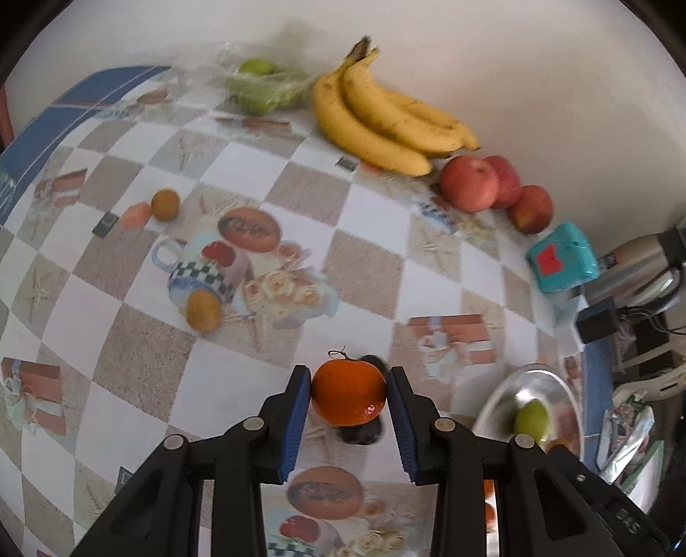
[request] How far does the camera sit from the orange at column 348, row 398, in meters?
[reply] 0.105 m
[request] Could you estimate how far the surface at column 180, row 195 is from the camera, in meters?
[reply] 0.195 m
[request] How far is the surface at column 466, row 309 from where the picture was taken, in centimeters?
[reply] 23.7 cm
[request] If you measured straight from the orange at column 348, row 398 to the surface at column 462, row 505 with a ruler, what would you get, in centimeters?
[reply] 6.9 cm
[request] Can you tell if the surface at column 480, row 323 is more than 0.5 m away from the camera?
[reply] No
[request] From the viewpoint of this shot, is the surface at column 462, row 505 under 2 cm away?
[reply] No
